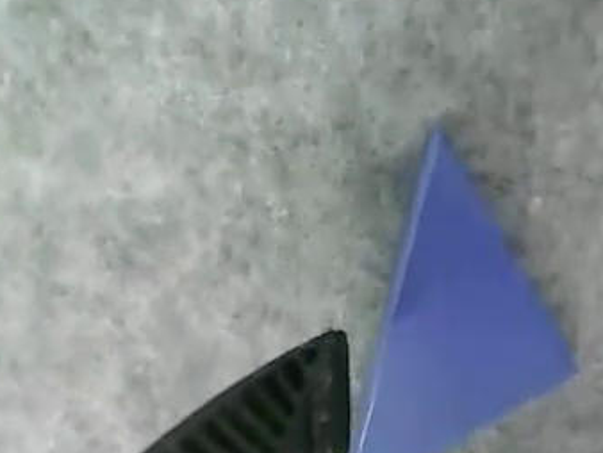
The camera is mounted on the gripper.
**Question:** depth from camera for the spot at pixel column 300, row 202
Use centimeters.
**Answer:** The camera is 13.7 centimetres from the spot at pixel column 300, row 202.

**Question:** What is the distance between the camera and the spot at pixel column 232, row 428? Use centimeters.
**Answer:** 10.4 centimetres.

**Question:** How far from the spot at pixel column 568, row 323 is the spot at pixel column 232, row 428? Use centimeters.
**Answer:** About 6.6 centimetres apart.

